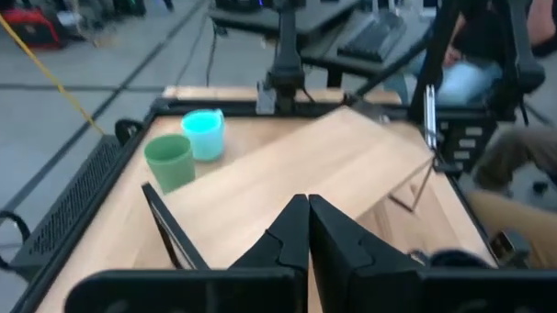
- the point at 196,5 z-depth: 192.5 inches.
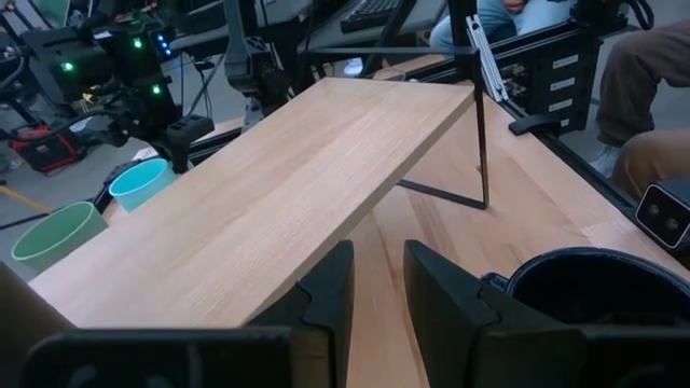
- the point at 18,247 z-depth: 14.7 inches.
